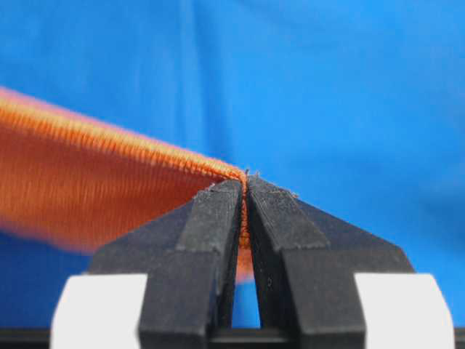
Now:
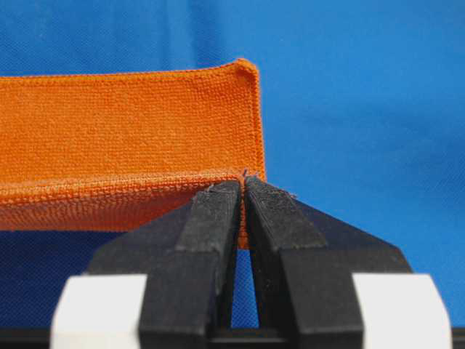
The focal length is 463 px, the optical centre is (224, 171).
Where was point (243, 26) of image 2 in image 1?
[250, 83]
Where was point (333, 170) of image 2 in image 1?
[315, 201]
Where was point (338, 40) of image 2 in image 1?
[324, 97]
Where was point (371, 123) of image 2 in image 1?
[346, 165]
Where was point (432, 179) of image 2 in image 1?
[391, 211]
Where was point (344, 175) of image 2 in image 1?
[323, 205]
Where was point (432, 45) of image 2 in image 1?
[398, 103]
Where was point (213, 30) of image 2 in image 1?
[226, 86]
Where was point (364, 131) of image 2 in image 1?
[340, 171]
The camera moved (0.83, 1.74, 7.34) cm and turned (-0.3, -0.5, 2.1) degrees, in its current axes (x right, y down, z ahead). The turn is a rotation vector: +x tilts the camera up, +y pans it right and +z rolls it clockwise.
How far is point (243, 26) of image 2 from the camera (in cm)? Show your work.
Same point in image 1: (250, 83)
Lens distortion: small
Without the rotation = (250, 83) rotated by (0.3, 0.5, -2.1) degrees = (251, 79)
Disparity in y = 79 - 26 = 53 px
Pixels from centre = 79 - 171 = -92 px
Depth = (focal length * move down - pixels from centre * move ahead) / disparity = (463 * 1.74 - (-92) * 7.34) / 53 = (805.62 - (-675.28)) / 53 = 1480.9 / 53 = 27.9 cm
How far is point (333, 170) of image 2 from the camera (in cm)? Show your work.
Same point in image 1: (315, 201)
Lens distortion: small
Without the rotation = (315, 201) rotated by (0.3, 0.5, -2.1) degrees = (320, 195)
Disparity in y = 195 - 170 = 25 px
Pixels from centre = 195 - 171 = 24 px
Depth = (focal length * move down - pixels from centre * move ahead) / disparity = (463 * 1.74 - 24 * 7.34) / 25 = (805.62 - 176.16) / 25 = 629.46 / 25 = 25.2 cm
